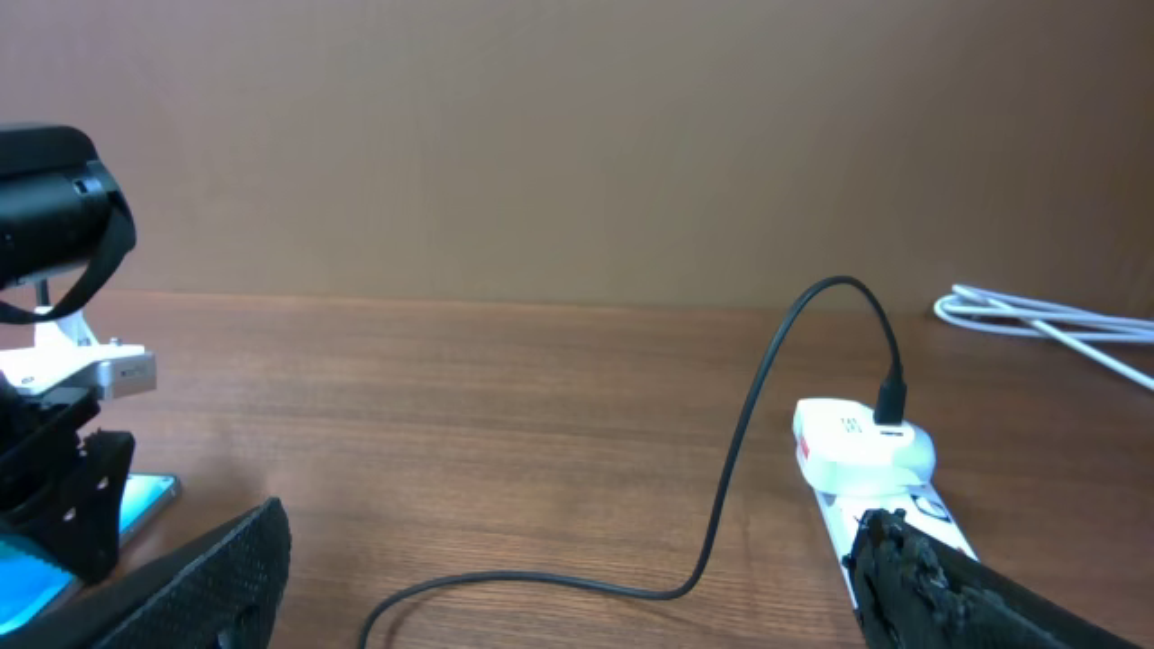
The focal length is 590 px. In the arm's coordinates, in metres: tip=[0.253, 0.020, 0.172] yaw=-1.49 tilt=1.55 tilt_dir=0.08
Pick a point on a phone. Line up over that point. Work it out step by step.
Phone: pixel (38, 585)
Where the gripper would land: below the picture
Error right in the picture ~ -0.279 m
Error up in the picture ~ 0.142 m
Picture right, in the arm's axes = (cos(yaw), sin(yaw)) = (cos(-1.49), sin(-1.49)) = (0.081, -0.997)
Picture up, in the arm's axes = (-sin(yaw), cos(yaw)) = (0.997, 0.081)
Move = error right * picture right + error up * picture up = -0.279 * (0.081, -0.997) + 0.142 * (0.997, 0.081) = (0.119, 0.290) m
Target = tip + move = (0.253, 0.020) + (0.119, 0.290) = (0.372, 0.310) m
Length of the move = sqrt(0.119**2 + 0.290**2) = 0.313 m
Lined up to begin with (within 0.02 m)? 0.313 >= 0.02, so no
